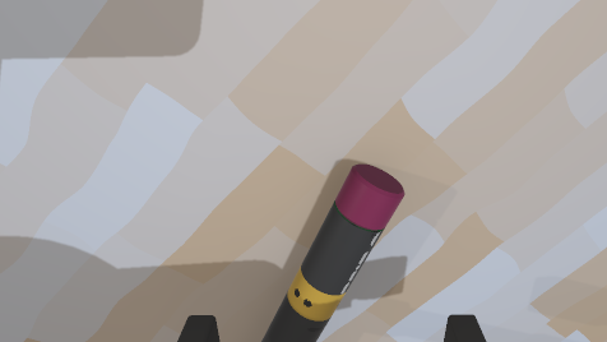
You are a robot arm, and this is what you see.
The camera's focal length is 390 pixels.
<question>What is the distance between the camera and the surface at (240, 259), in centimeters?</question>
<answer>14.1 cm.</answer>
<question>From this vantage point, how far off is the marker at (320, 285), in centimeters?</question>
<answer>12.5 cm.</answer>
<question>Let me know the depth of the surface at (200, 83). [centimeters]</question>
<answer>11.2 cm.</answer>
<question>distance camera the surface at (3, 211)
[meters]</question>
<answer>0.128 m.</answer>
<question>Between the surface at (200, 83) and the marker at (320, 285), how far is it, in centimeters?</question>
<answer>7.1 cm.</answer>
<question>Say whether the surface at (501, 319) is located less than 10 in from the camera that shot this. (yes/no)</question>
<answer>Yes.</answer>
